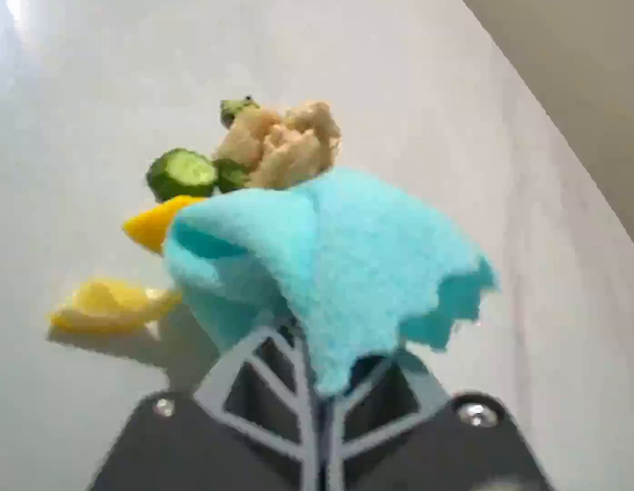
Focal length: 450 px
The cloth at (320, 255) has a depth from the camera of 0.090 m.
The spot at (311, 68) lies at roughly 0.296 m from the camera.
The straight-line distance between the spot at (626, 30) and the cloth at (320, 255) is 0.958 m.
